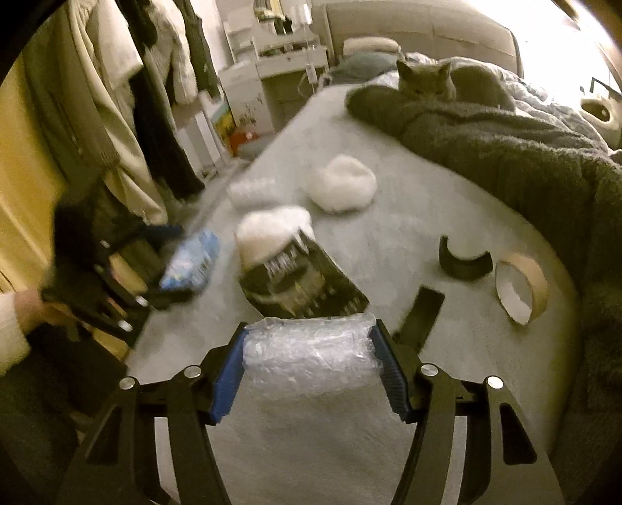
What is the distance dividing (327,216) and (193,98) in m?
1.13

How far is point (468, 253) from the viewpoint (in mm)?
181

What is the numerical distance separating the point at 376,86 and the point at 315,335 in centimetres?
47.1

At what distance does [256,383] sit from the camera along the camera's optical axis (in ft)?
0.31

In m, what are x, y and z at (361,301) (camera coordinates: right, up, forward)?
(0.032, -0.025, 0.151)

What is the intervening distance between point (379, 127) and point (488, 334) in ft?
1.34

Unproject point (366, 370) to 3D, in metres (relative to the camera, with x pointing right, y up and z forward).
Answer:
(0.025, -0.049, 0.098)

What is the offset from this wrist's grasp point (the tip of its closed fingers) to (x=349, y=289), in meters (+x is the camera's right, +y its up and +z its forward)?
(0.023, 0.019, 0.020)

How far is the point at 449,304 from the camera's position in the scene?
15.6 cm

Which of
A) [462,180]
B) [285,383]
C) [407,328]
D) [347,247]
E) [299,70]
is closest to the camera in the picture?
[285,383]

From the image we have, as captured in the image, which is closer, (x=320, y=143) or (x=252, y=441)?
(x=252, y=441)

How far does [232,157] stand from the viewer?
1559 millimetres

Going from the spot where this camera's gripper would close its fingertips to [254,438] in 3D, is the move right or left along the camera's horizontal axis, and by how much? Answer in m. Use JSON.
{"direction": "left", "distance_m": 0.037}

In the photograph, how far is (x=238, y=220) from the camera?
27.8 centimetres

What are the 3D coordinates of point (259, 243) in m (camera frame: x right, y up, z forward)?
(-0.037, 0.013, 0.169)

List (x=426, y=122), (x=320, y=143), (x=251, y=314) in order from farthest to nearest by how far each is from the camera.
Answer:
(x=320, y=143), (x=426, y=122), (x=251, y=314)

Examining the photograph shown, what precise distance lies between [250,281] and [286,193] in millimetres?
189

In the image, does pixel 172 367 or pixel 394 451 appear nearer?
pixel 394 451

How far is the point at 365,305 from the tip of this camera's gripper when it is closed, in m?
0.04

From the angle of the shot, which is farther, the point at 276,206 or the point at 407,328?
the point at 276,206

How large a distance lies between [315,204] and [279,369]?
0.20 meters

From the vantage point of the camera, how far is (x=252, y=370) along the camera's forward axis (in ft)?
0.31

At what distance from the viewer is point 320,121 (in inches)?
19.60

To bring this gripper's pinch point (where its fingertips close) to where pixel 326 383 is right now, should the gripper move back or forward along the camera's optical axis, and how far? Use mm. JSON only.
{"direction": "back", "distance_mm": 32}

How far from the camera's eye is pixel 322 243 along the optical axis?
22.3 centimetres

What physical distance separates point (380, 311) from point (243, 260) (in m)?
0.10

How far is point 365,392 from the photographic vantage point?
12.9 cm
